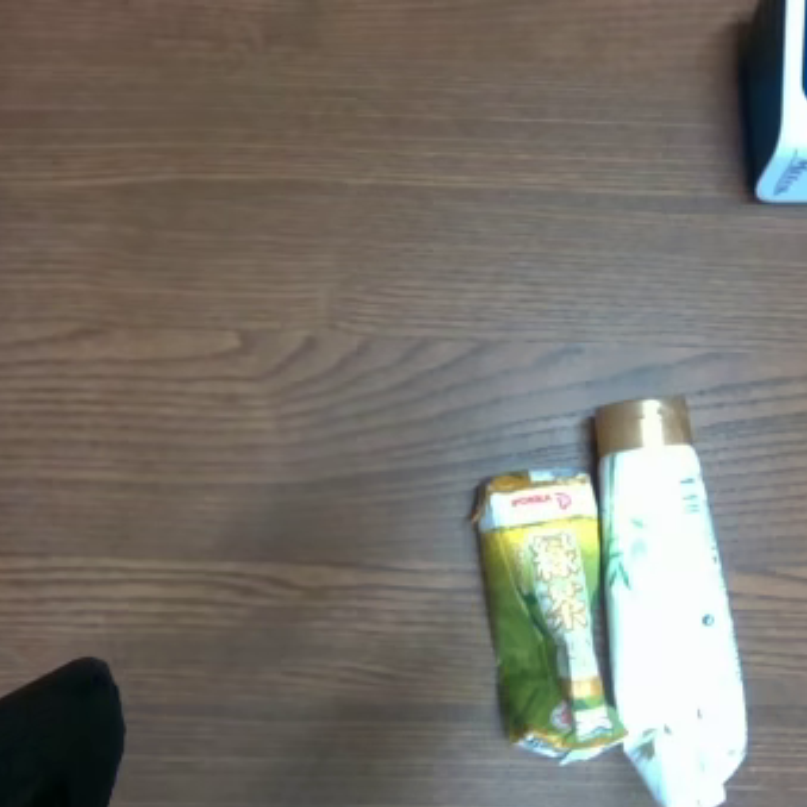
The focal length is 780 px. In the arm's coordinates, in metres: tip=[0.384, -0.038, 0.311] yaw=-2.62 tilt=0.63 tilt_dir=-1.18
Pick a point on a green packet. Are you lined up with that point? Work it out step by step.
Green packet: pixel (539, 513)
Where the gripper would land if it went straight down: (456, 595)
Gap right in the image ~ 0.037 m
Gap up in the image ~ 0.041 m
Image right, in the arm's axes = (cos(yaw), sin(yaw)) = (cos(-2.62), sin(-2.62)) = (-0.867, -0.498)
Image up, in the arm's axes = (-sin(yaw), cos(yaw)) = (0.498, -0.867)
Move = gap right * image right + gap up * image up = 0.037 * (-0.867, -0.498) + 0.041 * (0.498, -0.867) = (-0.012, -0.054) m
Target = tip + move = (0.384, -0.038) + (-0.012, -0.054) = (0.372, -0.092) m
Length of the move = sqrt((-0.012)**2 + (-0.054)**2) = 0.055 m
Lined up (within 0.02 m)? 0.055 >= 0.02, so no
